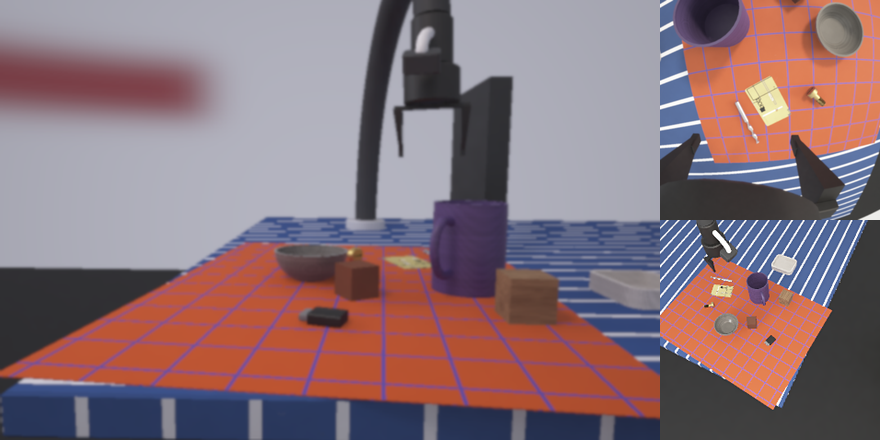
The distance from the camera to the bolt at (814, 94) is 24.4cm.
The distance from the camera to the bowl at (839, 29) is 21.6cm.
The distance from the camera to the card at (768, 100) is 26.8cm.
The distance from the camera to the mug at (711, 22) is 20.1cm.
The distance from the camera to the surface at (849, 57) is 24.1cm.
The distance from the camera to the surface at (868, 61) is 24.4cm.
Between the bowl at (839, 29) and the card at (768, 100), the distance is 19.0cm.
